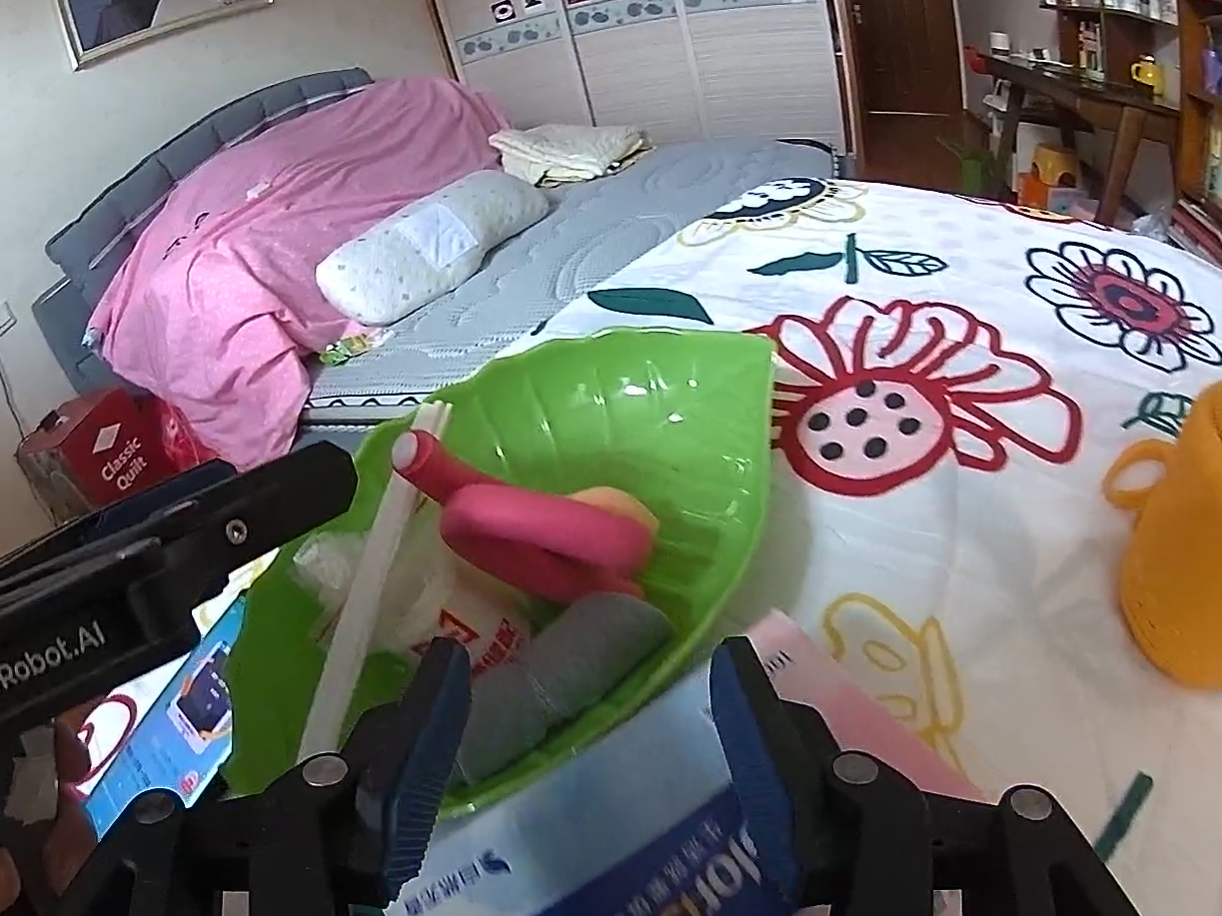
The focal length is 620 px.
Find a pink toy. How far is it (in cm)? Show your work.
Location: (554, 546)
Edge pixels: (417, 487), (632, 577)
Size in pixels = sqrt((632 - 417)^2 + (577 - 487)^2) = 233 px
Physical size: about 6.9 cm
Distance from the camera = focal length * physical size / size in pixels = 620 * 6.9 / 233 = 18.4 cm
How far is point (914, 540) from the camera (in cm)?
20.2
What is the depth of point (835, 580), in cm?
20.1
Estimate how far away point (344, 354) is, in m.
1.25
